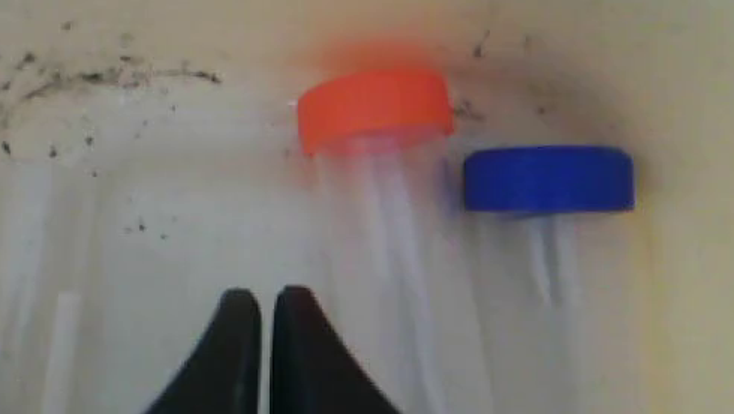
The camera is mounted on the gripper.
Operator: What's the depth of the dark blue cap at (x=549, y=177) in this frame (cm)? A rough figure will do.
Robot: 16 centimetres
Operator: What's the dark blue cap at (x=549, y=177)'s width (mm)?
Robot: 14 millimetres
